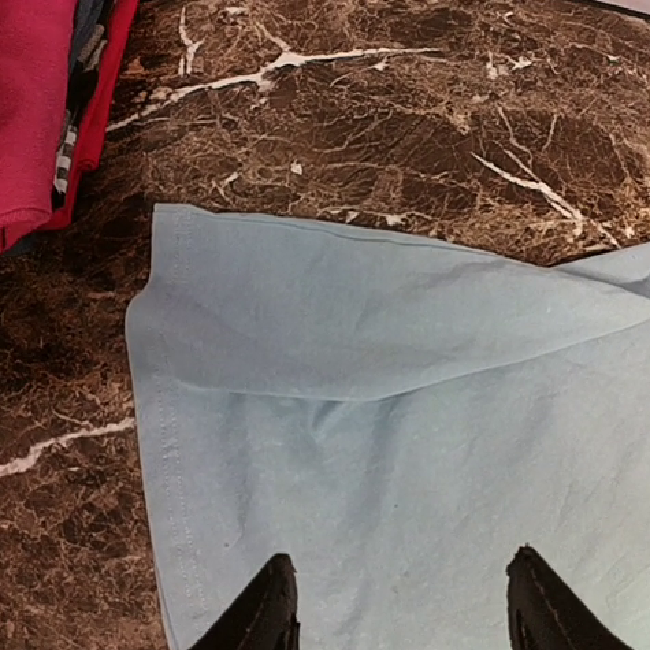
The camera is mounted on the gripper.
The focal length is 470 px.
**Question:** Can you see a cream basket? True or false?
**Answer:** False.

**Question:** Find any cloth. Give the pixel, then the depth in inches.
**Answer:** (515,405), 9 inches

